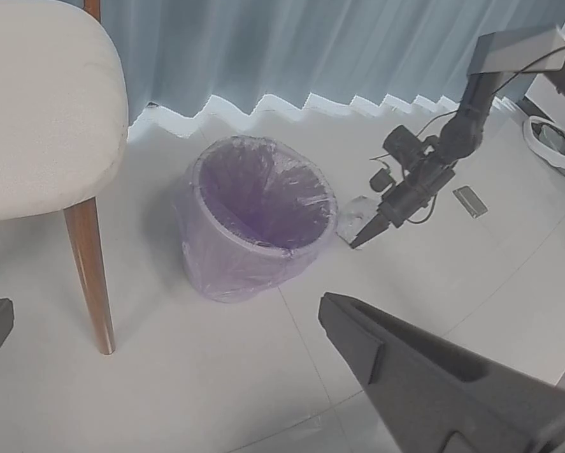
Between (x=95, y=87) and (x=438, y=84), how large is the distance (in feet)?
4.75

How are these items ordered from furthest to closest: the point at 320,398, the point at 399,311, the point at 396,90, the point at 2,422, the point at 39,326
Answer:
1. the point at 396,90
2. the point at 399,311
3. the point at 320,398
4. the point at 39,326
5. the point at 2,422

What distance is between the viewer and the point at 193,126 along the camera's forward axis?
94.7 cm

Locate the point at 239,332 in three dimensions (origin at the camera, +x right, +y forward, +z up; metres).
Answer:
(-0.074, 0.653, -0.207)

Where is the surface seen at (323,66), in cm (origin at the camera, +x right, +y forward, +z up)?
(15.5, 101.3, 49.8)

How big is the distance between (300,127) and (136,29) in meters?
0.63

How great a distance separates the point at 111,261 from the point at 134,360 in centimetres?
21.2

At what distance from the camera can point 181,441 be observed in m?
0.51

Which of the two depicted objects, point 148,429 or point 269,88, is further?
point 269,88

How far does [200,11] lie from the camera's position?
66.6 centimetres

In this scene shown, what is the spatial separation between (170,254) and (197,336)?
18.5 cm

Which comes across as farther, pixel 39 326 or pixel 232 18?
pixel 232 18

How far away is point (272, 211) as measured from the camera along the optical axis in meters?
0.69

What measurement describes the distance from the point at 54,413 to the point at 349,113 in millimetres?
1229

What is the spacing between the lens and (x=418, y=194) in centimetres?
61.3

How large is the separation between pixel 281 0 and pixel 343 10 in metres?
0.21

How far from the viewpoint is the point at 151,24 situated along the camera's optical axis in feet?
1.97

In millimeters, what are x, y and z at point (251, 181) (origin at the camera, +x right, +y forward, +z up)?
(-59, 665, 89)

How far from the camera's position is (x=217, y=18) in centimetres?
67.5

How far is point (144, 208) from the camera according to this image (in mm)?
732

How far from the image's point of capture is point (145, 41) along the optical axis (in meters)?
0.63

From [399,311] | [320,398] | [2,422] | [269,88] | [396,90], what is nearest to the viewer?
[2,422]
